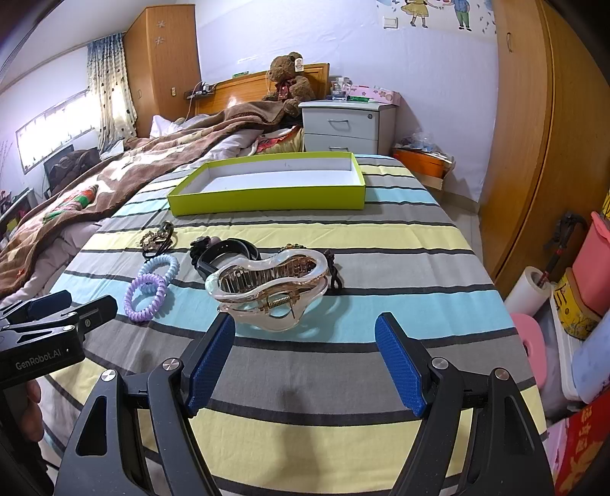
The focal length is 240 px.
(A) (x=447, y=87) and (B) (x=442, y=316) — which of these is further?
(A) (x=447, y=87)

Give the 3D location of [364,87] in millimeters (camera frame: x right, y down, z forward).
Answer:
(345, -955, 1042)

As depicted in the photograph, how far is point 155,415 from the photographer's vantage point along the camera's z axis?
0.150 feet

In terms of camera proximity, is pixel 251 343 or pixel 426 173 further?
pixel 426 173

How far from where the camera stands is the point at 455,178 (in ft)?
3.87

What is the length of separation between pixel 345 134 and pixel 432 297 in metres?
1.01

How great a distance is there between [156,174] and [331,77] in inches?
48.63

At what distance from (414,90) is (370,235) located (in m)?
1.34

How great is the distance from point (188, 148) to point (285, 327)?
3.631ft

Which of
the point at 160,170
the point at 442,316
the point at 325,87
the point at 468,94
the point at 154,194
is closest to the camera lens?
the point at 442,316

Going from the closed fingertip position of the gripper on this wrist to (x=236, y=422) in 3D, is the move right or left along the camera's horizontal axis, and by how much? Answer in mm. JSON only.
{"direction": "left", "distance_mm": 42}

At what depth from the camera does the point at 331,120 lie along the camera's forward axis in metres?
0.97

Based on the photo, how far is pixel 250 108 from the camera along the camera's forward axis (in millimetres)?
1081

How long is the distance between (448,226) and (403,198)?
0.271 ft

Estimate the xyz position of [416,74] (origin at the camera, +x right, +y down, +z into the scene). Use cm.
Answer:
(65.0, -104.6, 92.9)

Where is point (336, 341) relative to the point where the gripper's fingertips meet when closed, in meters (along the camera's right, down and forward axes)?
(0.022, 0.023, 0.025)

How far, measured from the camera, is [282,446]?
10.0cm

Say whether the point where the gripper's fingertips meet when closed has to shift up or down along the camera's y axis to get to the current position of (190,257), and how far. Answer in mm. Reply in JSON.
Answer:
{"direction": "up", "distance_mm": 35}

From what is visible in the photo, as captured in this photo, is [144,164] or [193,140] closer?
[144,164]

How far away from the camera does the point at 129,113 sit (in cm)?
172.5

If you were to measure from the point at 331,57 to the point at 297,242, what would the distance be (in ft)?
5.07

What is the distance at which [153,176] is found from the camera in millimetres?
648

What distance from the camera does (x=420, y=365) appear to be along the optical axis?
0.07 meters

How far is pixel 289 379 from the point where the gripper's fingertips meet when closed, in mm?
43

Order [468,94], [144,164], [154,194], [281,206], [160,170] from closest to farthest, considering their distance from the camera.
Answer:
[281,206] → [154,194] → [160,170] → [144,164] → [468,94]

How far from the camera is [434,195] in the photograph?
1.11 metres

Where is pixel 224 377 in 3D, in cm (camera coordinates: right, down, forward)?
(-5.3, 8.1, 13.6)
